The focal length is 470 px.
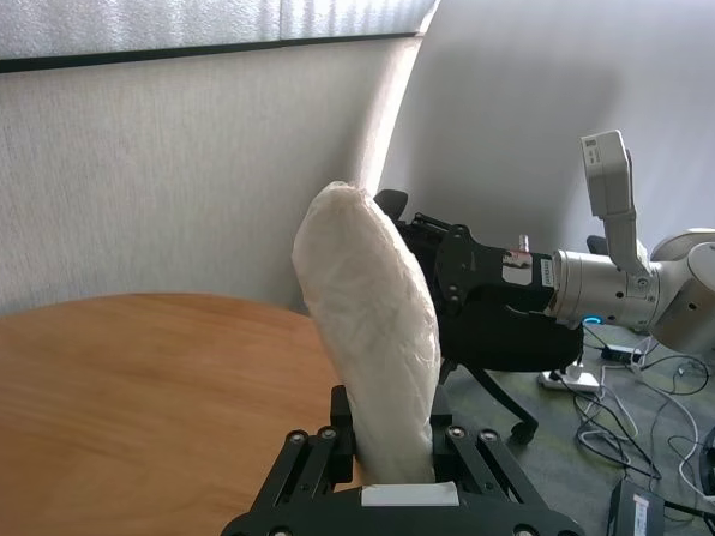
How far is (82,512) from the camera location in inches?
13.22

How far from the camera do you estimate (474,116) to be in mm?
1280

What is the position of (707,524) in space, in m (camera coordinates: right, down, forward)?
(0.912, 0.669, 1.213)

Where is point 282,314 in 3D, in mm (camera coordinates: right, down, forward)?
(-88, 55, 554)

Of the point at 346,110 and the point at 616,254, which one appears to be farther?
the point at 346,110

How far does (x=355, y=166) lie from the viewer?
1288mm

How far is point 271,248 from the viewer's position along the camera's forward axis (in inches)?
40.11

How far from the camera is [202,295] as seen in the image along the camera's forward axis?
0.56m

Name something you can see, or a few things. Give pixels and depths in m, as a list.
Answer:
- bag (372, 323): 0.144 m

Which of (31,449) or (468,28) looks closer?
(31,449)

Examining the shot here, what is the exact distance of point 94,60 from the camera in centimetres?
49.2

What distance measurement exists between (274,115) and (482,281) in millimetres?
614

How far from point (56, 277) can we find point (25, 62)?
0.25m

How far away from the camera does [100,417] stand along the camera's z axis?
40.4 cm

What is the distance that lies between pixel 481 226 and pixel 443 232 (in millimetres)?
981

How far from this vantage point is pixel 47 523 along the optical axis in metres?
0.33

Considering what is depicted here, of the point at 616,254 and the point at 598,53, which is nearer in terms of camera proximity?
the point at 616,254

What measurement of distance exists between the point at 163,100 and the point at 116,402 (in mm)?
400
